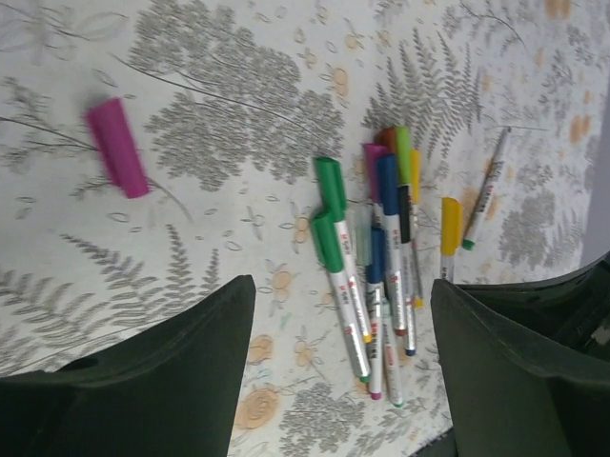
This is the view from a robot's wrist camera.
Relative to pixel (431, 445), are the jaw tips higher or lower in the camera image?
The jaw tips are higher in the camera image.
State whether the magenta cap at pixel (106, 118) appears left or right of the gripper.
The answer is left.
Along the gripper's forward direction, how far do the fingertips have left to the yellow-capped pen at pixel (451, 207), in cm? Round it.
Estimated 16cm.
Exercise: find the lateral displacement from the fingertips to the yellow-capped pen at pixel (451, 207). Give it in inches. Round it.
Should be 3in to the right.
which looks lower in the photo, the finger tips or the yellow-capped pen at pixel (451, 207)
The finger tips are lower in the photo.
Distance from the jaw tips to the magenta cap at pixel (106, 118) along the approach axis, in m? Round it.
Looks like 0.06m.
